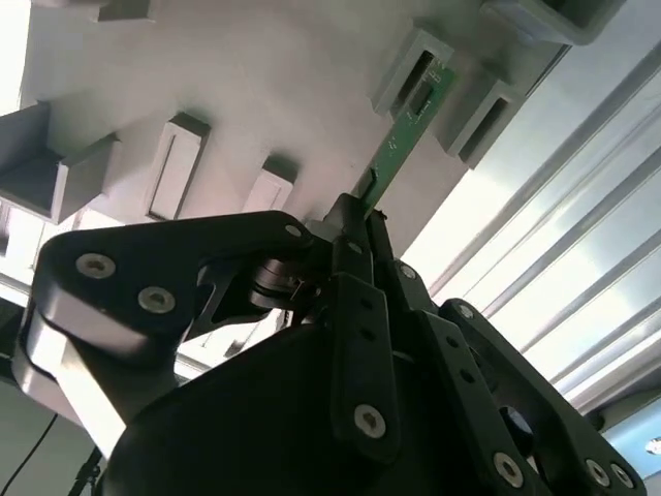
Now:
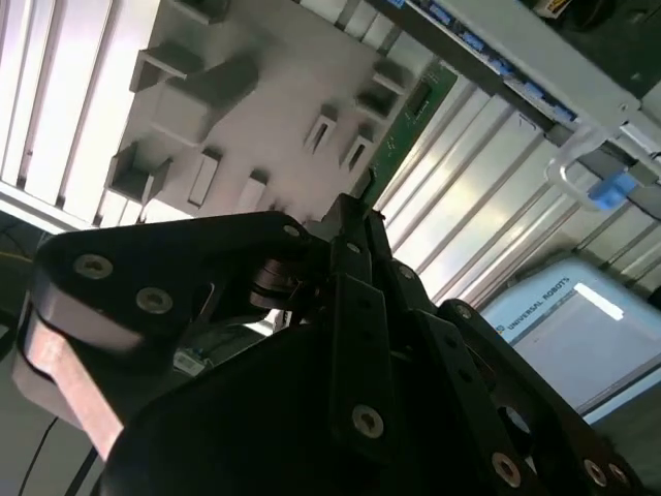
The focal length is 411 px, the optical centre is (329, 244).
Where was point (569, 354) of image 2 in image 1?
out of view
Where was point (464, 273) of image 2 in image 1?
[620, 334]
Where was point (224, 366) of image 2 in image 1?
on the gripper
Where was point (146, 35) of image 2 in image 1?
out of view
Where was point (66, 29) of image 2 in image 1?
out of view
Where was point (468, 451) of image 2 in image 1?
on the gripper
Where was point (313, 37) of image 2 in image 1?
out of view
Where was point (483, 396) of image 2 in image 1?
on the gripper
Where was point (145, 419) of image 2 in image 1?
on the gripper
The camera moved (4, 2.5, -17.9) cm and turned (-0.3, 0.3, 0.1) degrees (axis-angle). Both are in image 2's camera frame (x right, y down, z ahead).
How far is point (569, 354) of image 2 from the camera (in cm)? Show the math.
Match in image 1: out of view, so can't triangulate
Estimated depth ≈ 45.4 cm
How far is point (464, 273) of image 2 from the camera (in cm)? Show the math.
Match in image 1: (620, 334)
Lens distortion: small
Without the rotation = (620, 334) rotated by (0.3, -0.3, -0.1) degrees = (617, 331)
Disparity in x = 617 - 464 = 153 px
Pixels from centre = 617 - 329 = 288 px
Depth = (focal length * move right - pixels from centre * move ahead) / disparity = (411 * 4 - 288 * (-17.9)) / 153 = (1644 - (-5155.2)) / 153 = 6799.2 / 153 = 44.4 cm
